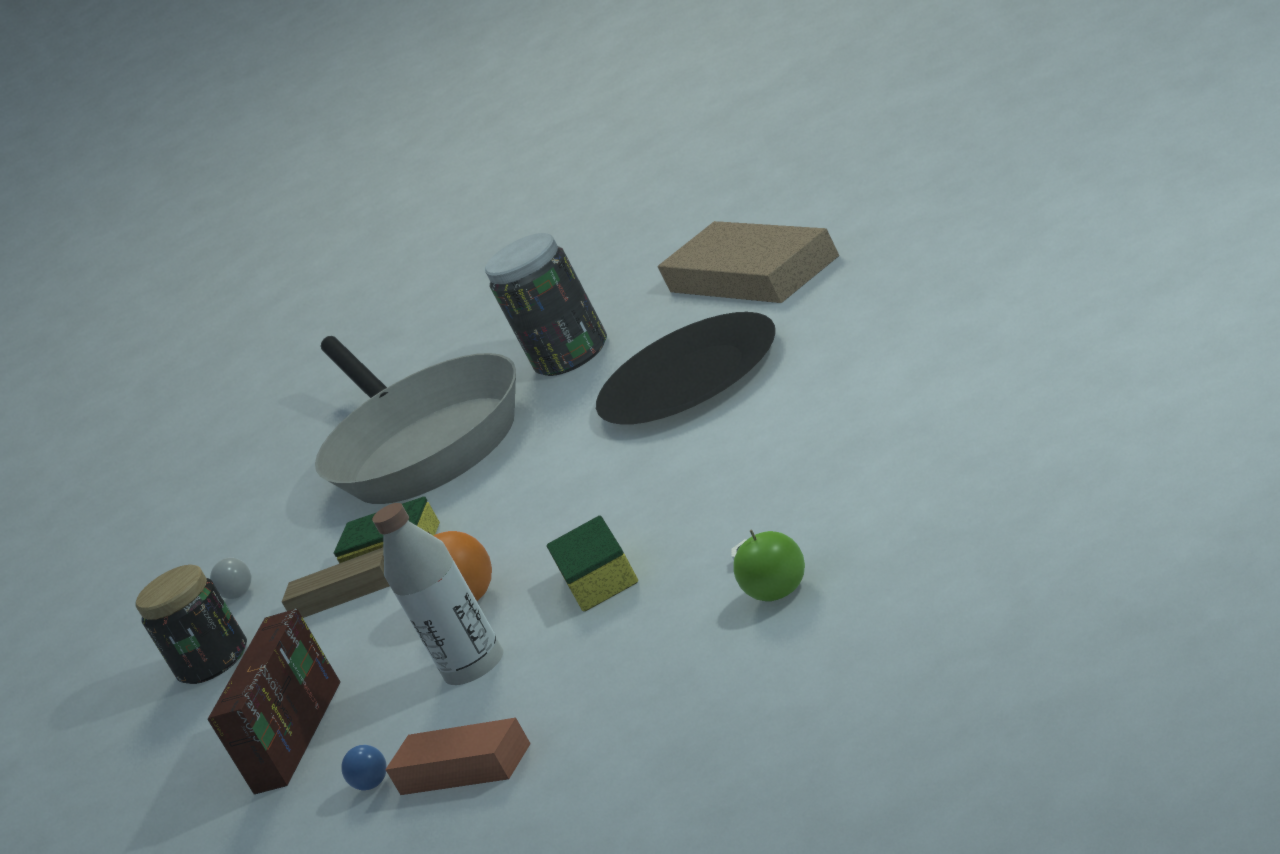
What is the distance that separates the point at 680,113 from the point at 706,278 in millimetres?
617

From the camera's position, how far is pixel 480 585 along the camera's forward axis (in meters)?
2.861

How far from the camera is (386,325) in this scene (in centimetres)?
364.6

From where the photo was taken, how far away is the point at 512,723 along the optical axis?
258.9 centimetres

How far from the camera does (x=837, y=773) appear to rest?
2.349 metres

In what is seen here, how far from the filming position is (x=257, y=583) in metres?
3.159

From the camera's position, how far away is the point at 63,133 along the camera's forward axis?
5.143m

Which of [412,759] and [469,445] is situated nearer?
[412,759]

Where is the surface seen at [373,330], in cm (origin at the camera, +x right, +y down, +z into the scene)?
(-32.1, -11.6, 365.1)

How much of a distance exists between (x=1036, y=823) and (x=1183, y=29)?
139.2cm

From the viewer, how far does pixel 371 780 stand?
2645mm

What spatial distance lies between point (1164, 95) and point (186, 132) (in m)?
2.050

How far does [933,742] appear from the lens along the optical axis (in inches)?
91.58

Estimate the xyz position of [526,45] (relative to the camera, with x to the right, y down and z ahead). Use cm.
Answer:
(-16.4, -55.1, 437.8)

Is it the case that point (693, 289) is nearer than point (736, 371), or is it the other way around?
point (736, 371)

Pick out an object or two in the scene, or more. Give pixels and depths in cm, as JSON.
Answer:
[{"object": "bottle", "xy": [436, 599], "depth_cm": 271.9}]

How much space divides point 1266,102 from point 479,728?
3.511 feet

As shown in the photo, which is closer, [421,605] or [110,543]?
[421,605]
